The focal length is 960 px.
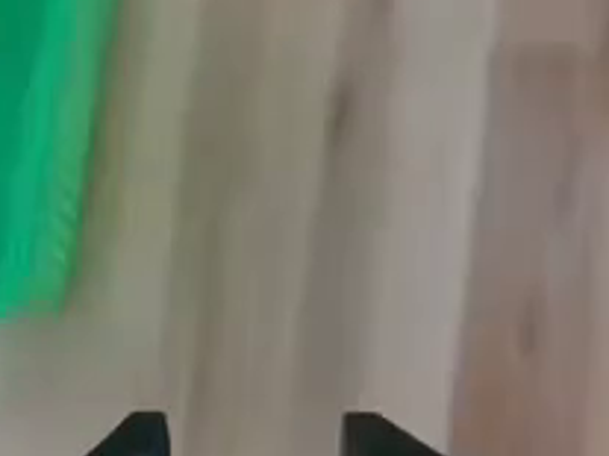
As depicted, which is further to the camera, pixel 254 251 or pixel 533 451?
pixel 254 251

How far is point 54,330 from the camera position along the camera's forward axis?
28.3 centimetres

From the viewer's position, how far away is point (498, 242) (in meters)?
0.273

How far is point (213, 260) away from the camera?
28.3 cm

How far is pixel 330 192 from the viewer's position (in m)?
0.284

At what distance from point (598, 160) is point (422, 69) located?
56mm

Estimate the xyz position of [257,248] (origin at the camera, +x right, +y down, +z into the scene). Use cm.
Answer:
(-1.5, 0.6, 28.2)

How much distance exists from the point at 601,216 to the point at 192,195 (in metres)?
0.115

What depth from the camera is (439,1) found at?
295mm

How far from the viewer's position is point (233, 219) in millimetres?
285

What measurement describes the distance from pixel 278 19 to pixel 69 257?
9.8 centimetres

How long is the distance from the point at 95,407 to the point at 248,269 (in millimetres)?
61

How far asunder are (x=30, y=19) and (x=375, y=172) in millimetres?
124

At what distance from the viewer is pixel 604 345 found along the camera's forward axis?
263 millimetres

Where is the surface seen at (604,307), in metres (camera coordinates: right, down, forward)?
(0.079, 0.022, 0.265)

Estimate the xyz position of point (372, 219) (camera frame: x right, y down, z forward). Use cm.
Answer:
(1.8, -0.2, 28.0)

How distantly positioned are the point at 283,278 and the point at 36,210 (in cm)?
7.6

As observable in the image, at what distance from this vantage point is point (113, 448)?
0.296ft

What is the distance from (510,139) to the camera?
28.1 centimetres
